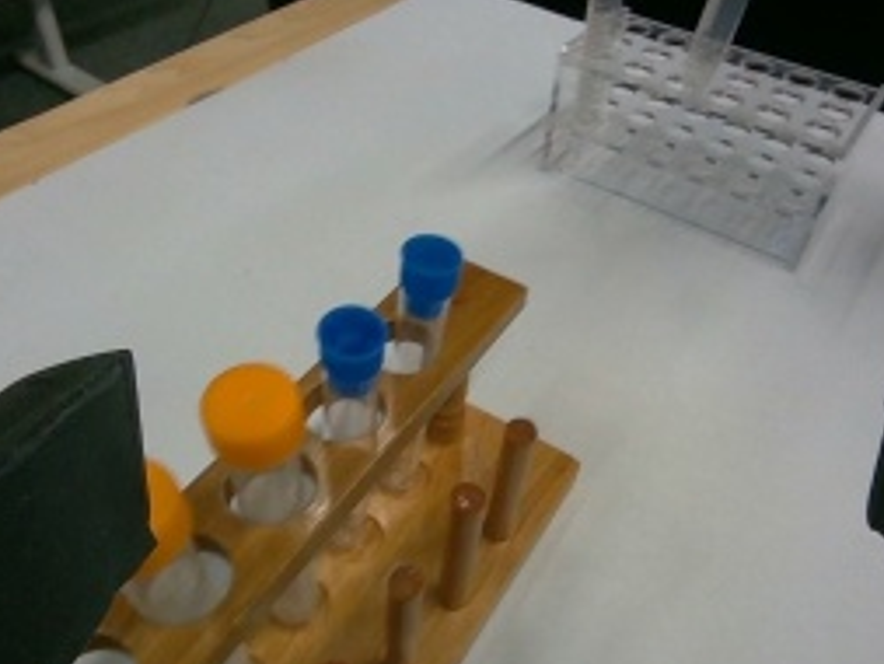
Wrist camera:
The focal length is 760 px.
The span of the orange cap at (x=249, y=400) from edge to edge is 2.0 cm.
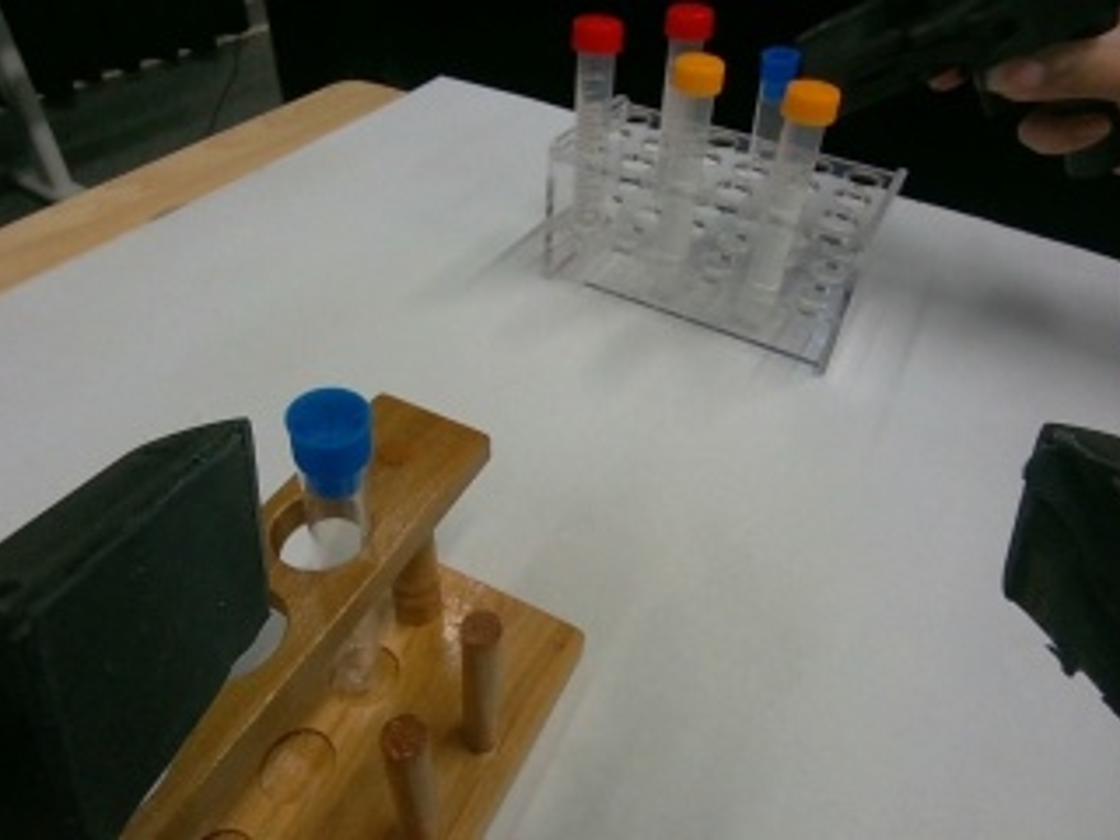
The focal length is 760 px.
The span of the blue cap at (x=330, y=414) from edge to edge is 1.4 cm.
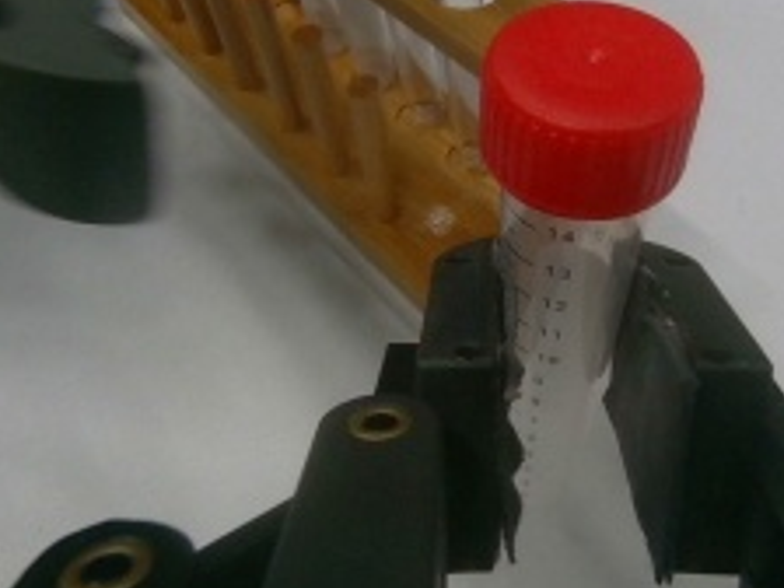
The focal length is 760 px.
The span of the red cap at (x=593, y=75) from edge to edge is 1.5 cm.
